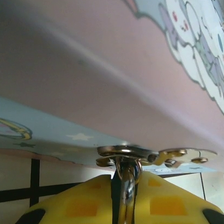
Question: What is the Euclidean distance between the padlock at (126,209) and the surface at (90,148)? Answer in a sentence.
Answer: Measured point to point, the padlock at (126,209) and the surface at (90,148) are 0.9 inches apart.

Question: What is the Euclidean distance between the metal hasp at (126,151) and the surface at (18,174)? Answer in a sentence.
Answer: Measured point to point, the metal hasp at (126,151) and the surface at (18,174) are 1.9 inches apart.

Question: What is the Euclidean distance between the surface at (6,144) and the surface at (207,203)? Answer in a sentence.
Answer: Measured point to point, the surface at (6,144) and the surface at (207,203) are 2.6 inches apart.

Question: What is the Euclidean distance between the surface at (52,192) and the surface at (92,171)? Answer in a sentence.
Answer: Measured point to point, the surface at (52,192) and the surface at (92,171) are 1.0 inches apart.

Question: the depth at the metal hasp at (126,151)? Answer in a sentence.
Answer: The metal hasp at (126,151) is at a depth of 2.5 inches.

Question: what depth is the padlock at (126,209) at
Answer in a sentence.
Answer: The camera is separated from the padlock at (126,209) by 2.8 inches.

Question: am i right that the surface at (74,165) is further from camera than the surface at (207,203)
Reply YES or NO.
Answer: YES

